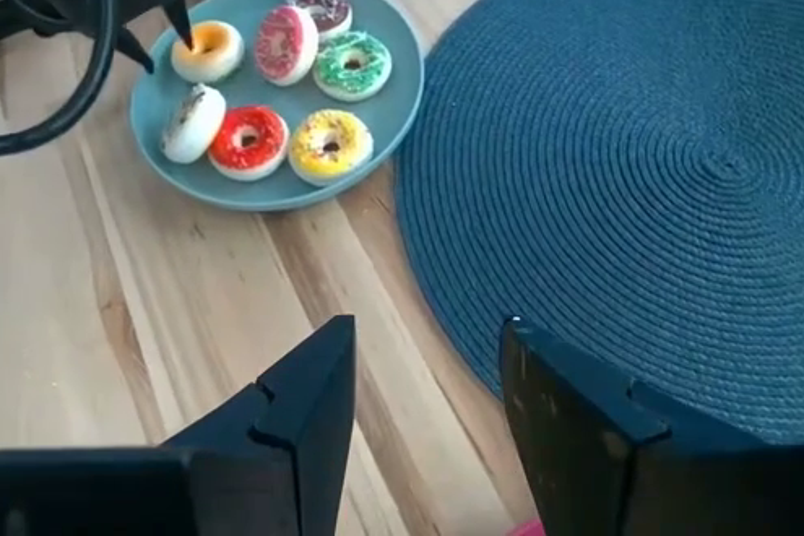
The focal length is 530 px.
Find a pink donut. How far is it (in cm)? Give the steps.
Location: (288, 34)
Endpoints: (277, 82), (296, 7)
Size in the image = √((296 - 277)² + (82 - 7)²) = 77 px
Real size ≈ 5.0 cm
Depth = focal length · real size / size in the image = 530 · 5.0 / 77 = 34.4 cm
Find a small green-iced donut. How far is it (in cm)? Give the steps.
Location: (353, 57)
Endpoints: (319, 50), (384, 83)
Size in the image = √((384 - 319)² + (83 - 50)²) = 73 px
Real size ≈ 4.7 cm
Depth = focal length · real size / size in the image = 530 · 4.7 / 73 = 34.1 cm
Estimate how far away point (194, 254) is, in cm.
30.3
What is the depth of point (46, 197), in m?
0.329
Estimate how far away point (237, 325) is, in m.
0.282
